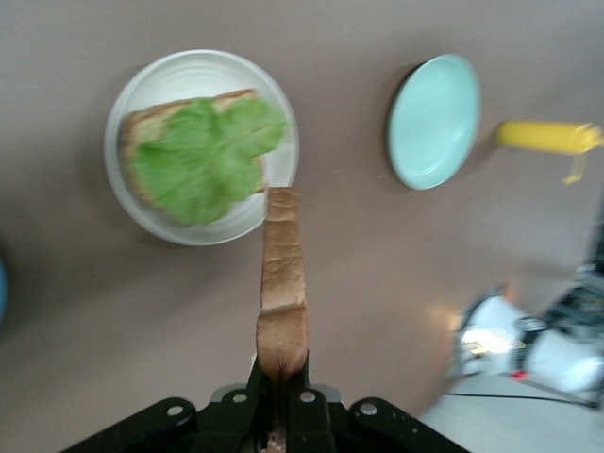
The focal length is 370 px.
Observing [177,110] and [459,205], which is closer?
[177,110]

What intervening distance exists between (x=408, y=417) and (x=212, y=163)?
12.72 inches

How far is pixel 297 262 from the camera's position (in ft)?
0.532

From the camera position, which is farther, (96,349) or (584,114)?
(584,114)

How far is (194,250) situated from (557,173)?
97.4 cm

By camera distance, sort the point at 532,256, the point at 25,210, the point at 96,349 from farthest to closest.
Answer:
the point at 532,256 → the point at 96,349 → the point at 25,210

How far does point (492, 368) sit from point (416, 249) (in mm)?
459

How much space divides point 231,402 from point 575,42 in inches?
40.15

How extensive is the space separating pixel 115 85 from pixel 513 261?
1.006 meters

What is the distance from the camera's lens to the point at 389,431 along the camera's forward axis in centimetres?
9.8

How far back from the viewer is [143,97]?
34.6 centimetres

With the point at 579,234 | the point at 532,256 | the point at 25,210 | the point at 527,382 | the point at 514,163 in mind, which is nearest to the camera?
the point at 25,210

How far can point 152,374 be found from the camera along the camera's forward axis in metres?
0.454

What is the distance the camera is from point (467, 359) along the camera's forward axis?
94.9 cm

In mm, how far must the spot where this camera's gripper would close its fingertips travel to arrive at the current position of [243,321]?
361

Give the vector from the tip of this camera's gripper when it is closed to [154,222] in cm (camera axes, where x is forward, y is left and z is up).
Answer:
(21.6, 14.7, 7.1)

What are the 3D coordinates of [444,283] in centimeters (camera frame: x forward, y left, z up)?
(80.3, -30.8, -11.6)

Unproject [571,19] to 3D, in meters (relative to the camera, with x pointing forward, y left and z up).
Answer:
(0.751, -0.550, 0.436)

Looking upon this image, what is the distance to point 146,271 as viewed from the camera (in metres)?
0.410

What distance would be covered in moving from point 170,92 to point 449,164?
1.556 ft

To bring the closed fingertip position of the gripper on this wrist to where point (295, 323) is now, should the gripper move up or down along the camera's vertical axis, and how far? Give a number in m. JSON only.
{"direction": "up", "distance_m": 0.028}

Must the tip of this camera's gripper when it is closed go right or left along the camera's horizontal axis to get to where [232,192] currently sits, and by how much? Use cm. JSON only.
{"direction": "left", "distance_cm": 6.9}

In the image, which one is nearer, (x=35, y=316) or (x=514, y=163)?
(x=35, y=316)

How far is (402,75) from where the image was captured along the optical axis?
53.4 centimetres

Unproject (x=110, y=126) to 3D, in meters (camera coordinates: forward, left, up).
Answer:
(0.339, 0.181, 0.097)

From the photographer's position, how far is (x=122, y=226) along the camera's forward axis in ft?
1.244

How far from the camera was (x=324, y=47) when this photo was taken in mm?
447
